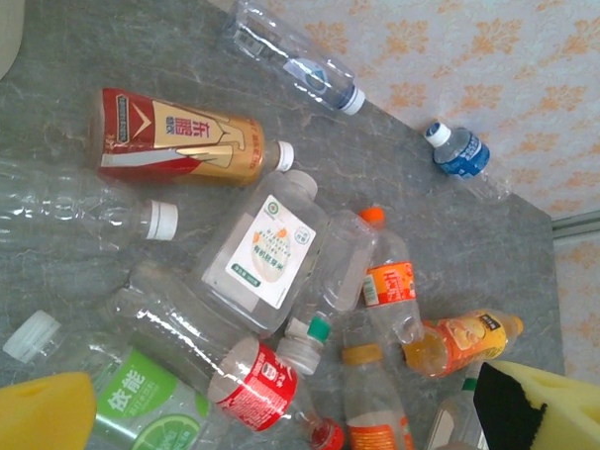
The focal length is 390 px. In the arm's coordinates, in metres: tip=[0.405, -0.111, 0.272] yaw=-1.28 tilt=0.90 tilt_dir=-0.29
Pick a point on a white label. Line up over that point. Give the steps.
White label: at (266, 261)
Going straight down, the gripper lands at: (112, 358)
Offset right in the image ≈ 0.120 m
Offset up in the image ≈ 0.078 m
Image right, in the arm's axes = (cos(yaw), sin(yaw)) = (cos(-1.28), sin(-1.28)) = (0.287, -0.958)
Image up, in the arm's axes = (-sin(yaw), cos(yaw)) = (0.958, 0.287)
Move = offset right × image right + offset up × image up = 0.120 × (0.287, -0.958) + 0.078 × (0.958, 0.287) = (0.109, -0.093) m
New position = tip + move = (0.405, -0.111) + (0.109, -0.093) = (0.514, -0.204) m
Distance to move = √(0.109² + (-0.093)²) = 0.143 m
Already lined up (within 0.02 m)? 0.143 ≥ 0.02, so no
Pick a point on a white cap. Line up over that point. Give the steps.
White cap: at (33, 335)
Going straight down, the gripper lands at: (112, 358)
Offset right in the image ≈ -0.047 m
Offset up in the image ≈ 0.015 m
Image right, in the arm's axes = (cos(yaw), sin(yaw)) = (cos(-1.28), sin(-1.28)) = (0.287, -0.958)
Image up, in the arm's axes = (-sin(yaw), cos(yaw)) = (0.958, 0.287)
Move = offset right × image right + offset up × image up = -0.047 × (0.287, -0.958) + 0.015 × (0.958, 0.287) = (0.001, 0.049) m
New position = tip + move = (0.405, -0.111) + (0.001, 0.049) = (0.406, -0.062) m
Distance to move = √(0.001² + 0.049²) = 0.049 m
Already lined up (within 0.02 m)? 0.049 ≥ 0.02, so no
